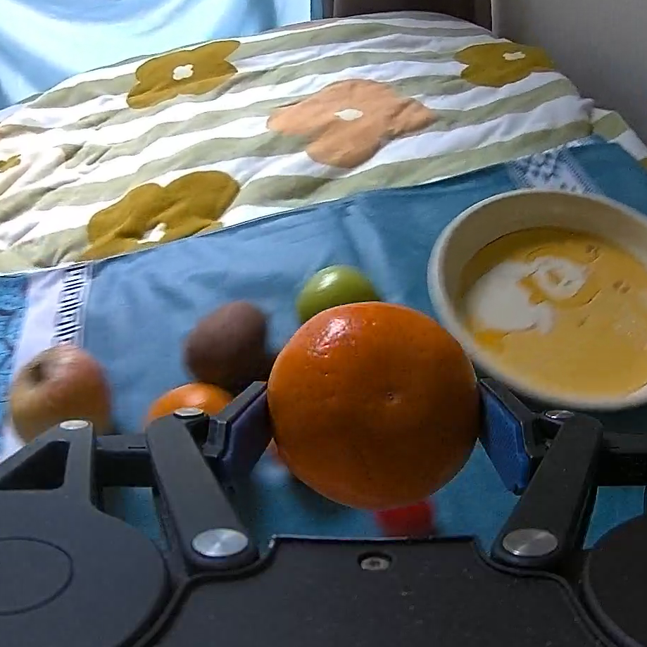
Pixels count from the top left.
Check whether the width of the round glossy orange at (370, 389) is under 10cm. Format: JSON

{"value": true}

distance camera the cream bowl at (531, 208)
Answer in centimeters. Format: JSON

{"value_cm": 41.5}

